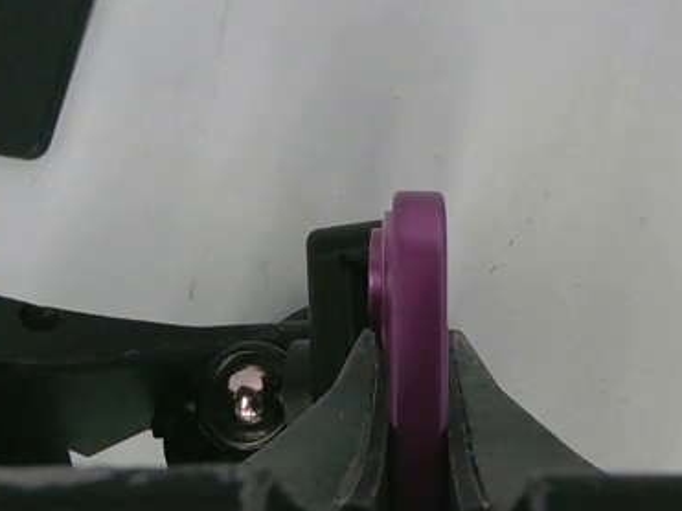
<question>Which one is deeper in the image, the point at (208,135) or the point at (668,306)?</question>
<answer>The point at (208,135)</answer>
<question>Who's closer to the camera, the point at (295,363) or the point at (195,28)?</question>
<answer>The point at (295,363)</answer>
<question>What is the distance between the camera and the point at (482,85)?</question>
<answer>14.7 in</answer>
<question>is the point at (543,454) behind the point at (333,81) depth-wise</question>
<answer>No</answer>
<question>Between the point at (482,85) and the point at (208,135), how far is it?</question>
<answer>5.9 in</answer>
